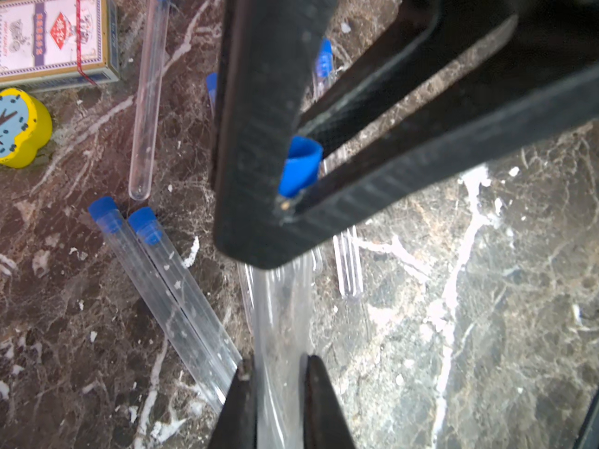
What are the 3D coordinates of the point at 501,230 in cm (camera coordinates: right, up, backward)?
(12.8, -0.2, -21.2)

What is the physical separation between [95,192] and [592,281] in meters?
0.324

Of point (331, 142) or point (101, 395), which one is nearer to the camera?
point (331, 142)

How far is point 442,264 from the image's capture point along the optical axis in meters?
0.209

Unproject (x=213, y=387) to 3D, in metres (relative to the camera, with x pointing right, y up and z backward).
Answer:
(-0.054, -0.093, -0.198)

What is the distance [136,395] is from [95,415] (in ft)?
0.089

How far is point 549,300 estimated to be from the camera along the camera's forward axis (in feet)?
0.689

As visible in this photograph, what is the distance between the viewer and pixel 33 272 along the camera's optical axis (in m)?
0.198

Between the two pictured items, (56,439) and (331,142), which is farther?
(56,439)

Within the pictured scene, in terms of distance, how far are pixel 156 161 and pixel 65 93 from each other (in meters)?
0.085

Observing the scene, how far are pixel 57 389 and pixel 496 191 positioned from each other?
30.4cm

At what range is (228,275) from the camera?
204 mm

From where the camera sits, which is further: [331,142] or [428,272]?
[428,272]

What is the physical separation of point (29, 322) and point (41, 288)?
0.068 ft

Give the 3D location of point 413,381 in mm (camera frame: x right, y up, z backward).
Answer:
(67, -87, -204)

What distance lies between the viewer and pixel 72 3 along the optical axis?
192 millimetres

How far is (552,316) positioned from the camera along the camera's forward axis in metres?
0.209

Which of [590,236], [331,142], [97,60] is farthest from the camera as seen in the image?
[590,236]

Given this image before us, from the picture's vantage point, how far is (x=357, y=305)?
205 millimetres

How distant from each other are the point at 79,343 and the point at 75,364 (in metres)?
0.012

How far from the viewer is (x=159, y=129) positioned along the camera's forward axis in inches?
8.18

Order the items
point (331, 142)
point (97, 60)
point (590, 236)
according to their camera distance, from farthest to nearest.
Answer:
point (590, 236) → point (97, 60) → point (331, 142)

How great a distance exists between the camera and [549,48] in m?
0.045
